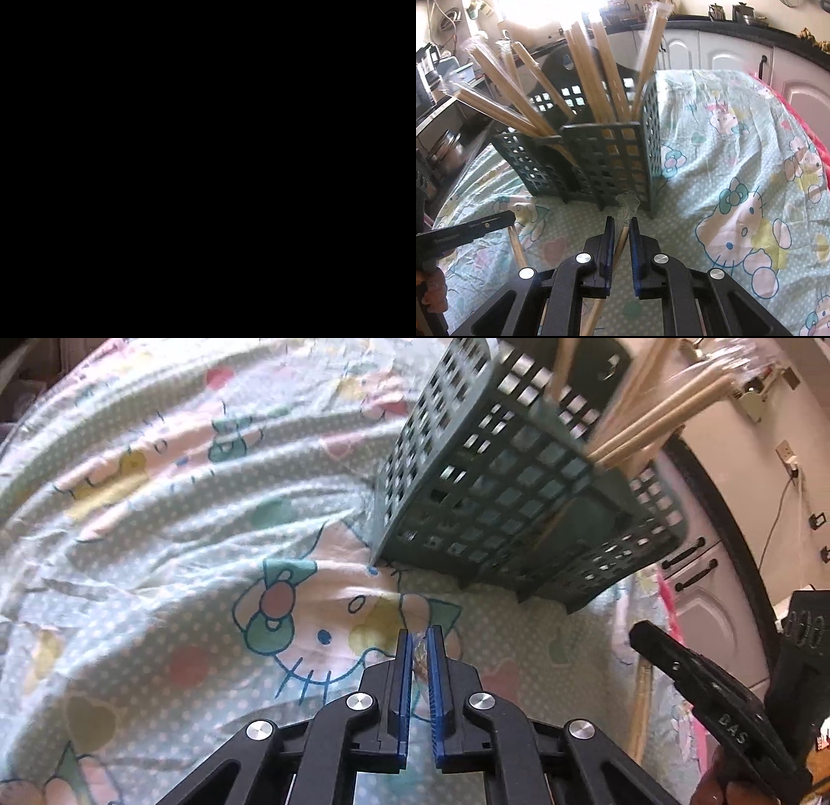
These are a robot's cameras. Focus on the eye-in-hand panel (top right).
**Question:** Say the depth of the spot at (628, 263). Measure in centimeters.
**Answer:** About 14.9 centimeters

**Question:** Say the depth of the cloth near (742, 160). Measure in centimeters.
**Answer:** About 20.2 centimeters

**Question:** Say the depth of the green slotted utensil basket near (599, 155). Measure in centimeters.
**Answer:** About 14.2 centimeters

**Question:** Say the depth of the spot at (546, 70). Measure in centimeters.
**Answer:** About 17.1 centimeters

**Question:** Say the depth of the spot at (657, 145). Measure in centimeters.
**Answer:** About 17.8 centimeters

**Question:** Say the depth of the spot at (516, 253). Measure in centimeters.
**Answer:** About 15.6 centimeters

